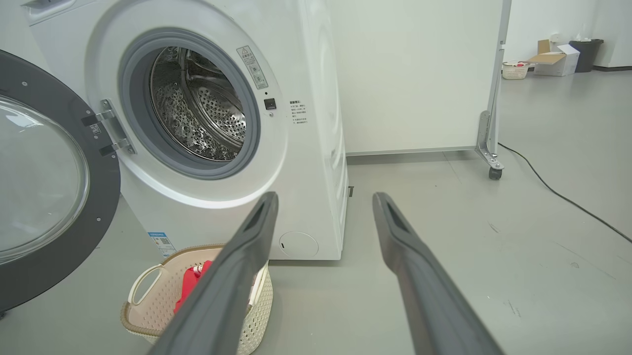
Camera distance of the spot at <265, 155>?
526 millimeters
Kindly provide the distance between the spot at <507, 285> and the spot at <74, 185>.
945 millimeters
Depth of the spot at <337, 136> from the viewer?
700 millimeters
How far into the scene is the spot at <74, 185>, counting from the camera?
448 millimeters
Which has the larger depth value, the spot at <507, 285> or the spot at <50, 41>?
the spot at <507, 285>
